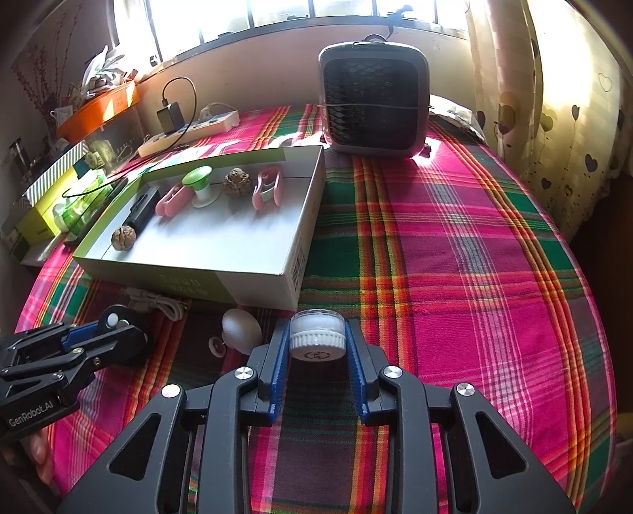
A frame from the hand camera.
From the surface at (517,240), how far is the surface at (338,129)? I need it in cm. Roughly 20.5 centimetres in a straight line.
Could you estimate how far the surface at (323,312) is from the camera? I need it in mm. 110 millimetres or so.
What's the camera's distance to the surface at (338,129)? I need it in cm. Its depth is about 22.8 centimetres.
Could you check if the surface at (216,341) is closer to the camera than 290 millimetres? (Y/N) Y
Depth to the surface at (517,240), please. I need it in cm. The camera is 15.2 centimetres from the surface at (517,240).
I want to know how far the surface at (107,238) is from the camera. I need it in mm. I'd say 201 millimetres.
